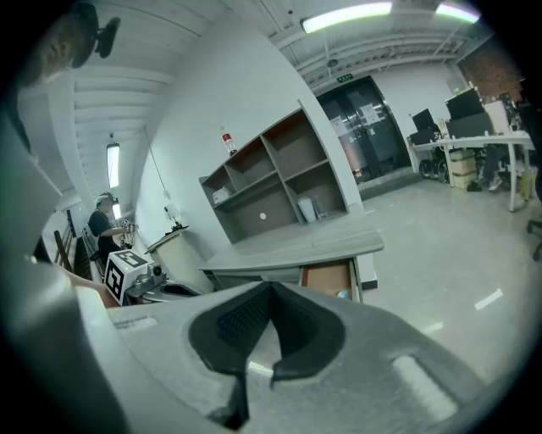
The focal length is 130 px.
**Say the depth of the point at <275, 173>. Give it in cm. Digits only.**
67.8

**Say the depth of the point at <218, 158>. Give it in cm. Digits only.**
88.5

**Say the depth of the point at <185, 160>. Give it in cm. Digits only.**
105.3

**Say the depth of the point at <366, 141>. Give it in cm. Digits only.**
236.4

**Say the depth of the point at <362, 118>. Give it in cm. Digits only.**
218.8

